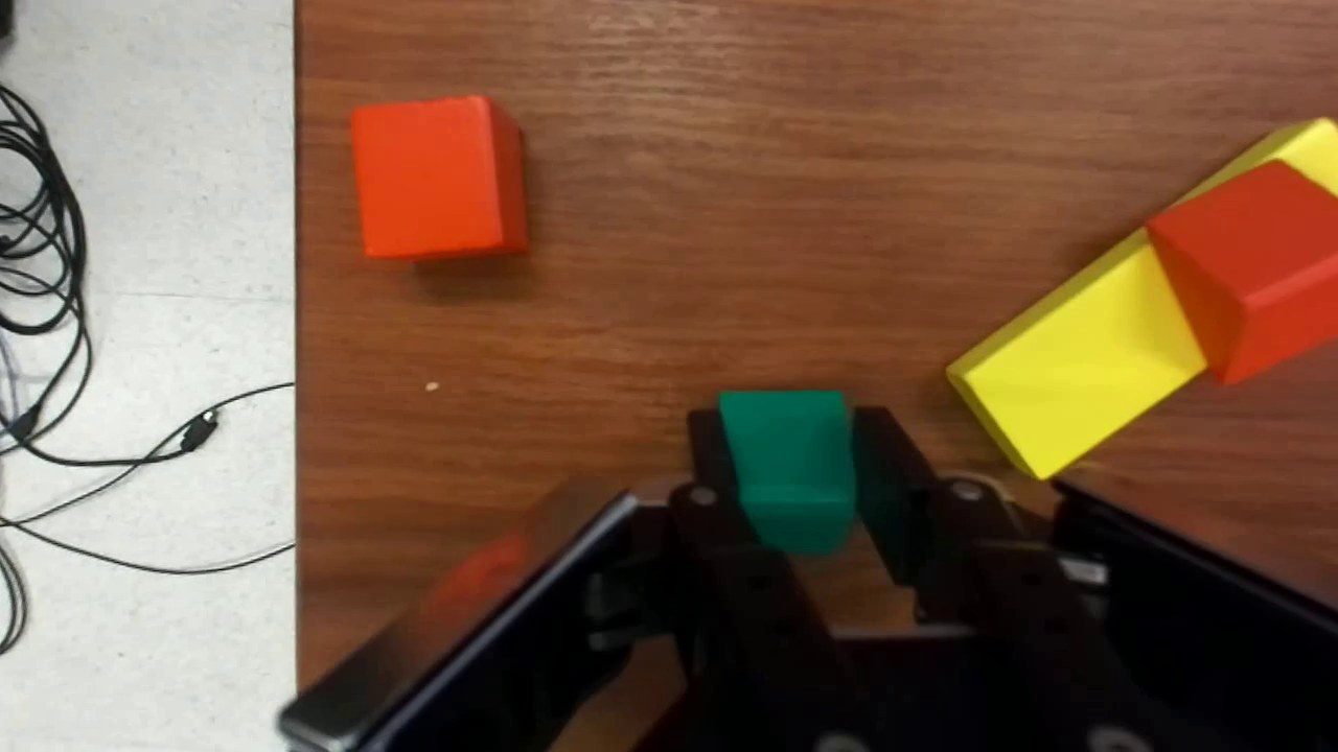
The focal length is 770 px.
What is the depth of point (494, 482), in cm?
19.4
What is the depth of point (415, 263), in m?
0.19
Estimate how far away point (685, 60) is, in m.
0.18
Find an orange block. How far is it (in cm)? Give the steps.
Pixel: (434, 147)
Endpoints: (358, 185), (521, 171)
Apparent size = √((521 − 358)² + (185 − 171)²) = 164 px
Physical size ≈ 3.4 cm
Depth = focal length × physical size ÷ apparent size = 770 × 3.4 ÷ 164 = 16.0 cm
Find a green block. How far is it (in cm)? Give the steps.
Pixel: (787, 426)
Endpoints: (784, 392), (792, 551)
Apparent size = √((792 − 784)² + (551 − 392)²) = 159 px
Physical size ≈ 3.7 cm
Depth = focal length × physical size ÷ apparent size = 770 × 3.7 ÷ 159 = 17.9 cm
